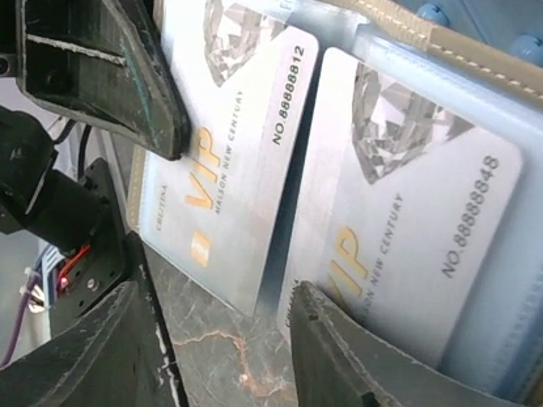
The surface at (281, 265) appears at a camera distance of 15.3 cm.
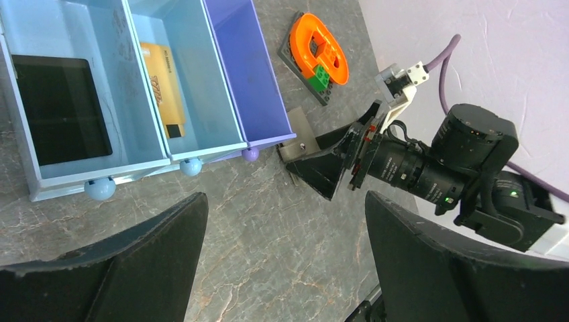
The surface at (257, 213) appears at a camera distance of 35.7 cm.
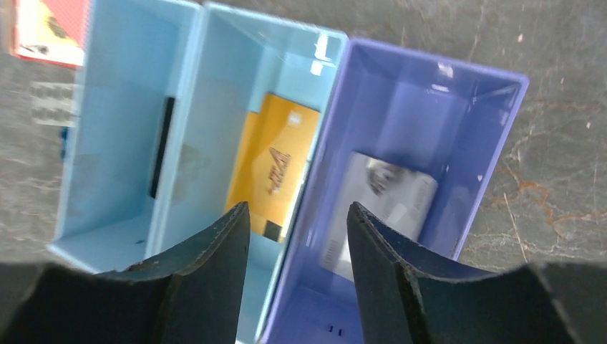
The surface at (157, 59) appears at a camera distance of 22.3 cm.
